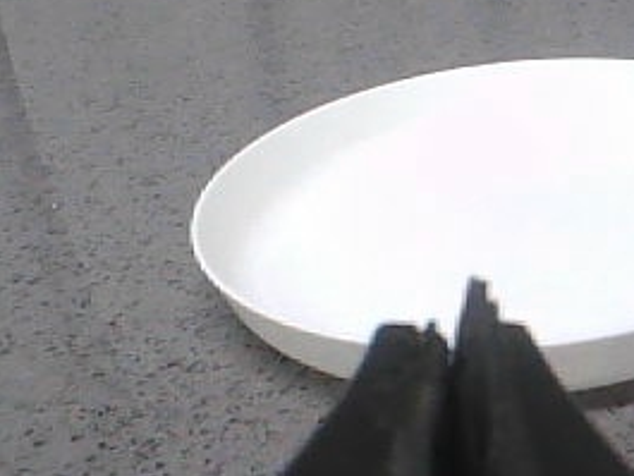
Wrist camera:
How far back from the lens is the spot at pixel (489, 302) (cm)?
12.5
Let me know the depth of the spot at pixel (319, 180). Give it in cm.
38.9
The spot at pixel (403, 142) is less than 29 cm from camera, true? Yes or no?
No.
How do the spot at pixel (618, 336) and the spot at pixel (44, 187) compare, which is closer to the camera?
spot at pixel (618, 336)
